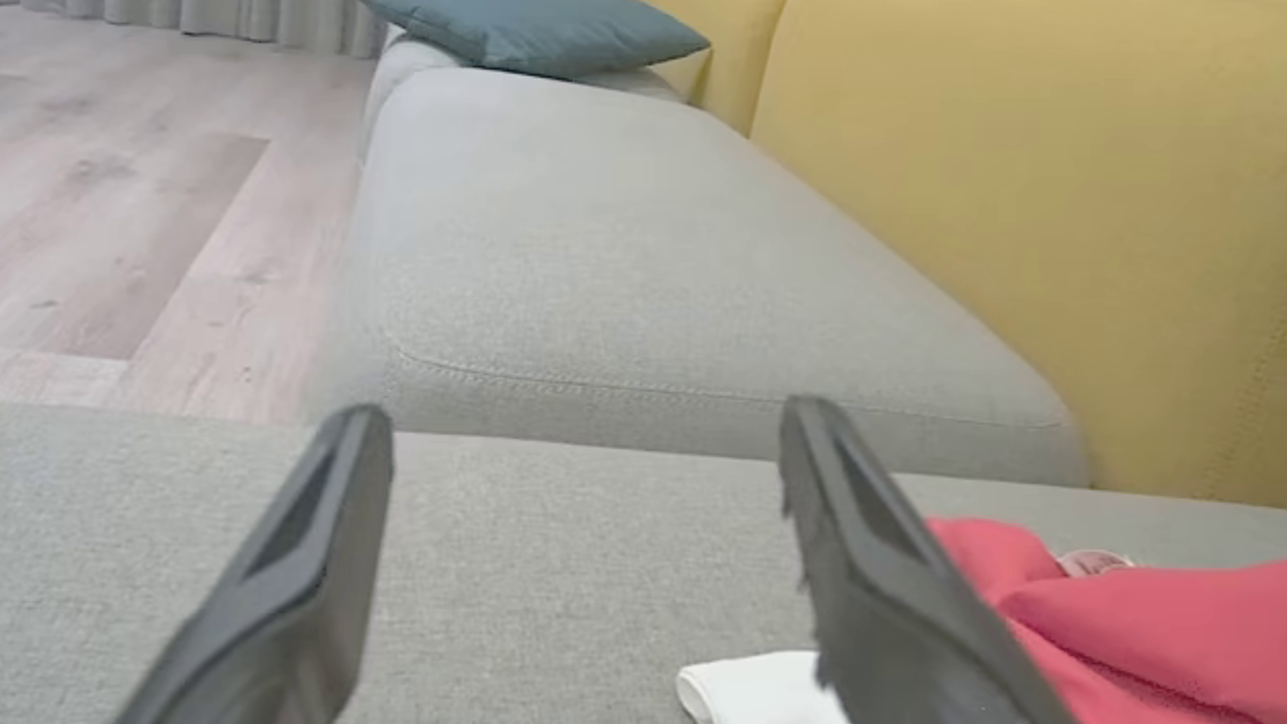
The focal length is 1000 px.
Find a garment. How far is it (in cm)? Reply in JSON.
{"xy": [1240, 673], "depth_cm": 23.8}
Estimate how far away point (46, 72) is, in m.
2.58
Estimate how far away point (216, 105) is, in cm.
253.4
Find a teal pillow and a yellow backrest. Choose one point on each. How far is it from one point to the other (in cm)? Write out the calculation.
Teal pillow: pixel (520, 21), depth ≈ 165.5 cm
Yellow backrest: pixel (1277, 185), depth ≈ 65.9 cm
Difference in the image plane ≈ 71.0 cm
Depth difference = 165.5 − 65.9 = 99.6 cm
Total distance = √(difference in the image plane² + depth difference²) = √(71.0² + 99.6²) = 122.3 cm
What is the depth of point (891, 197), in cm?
115.8
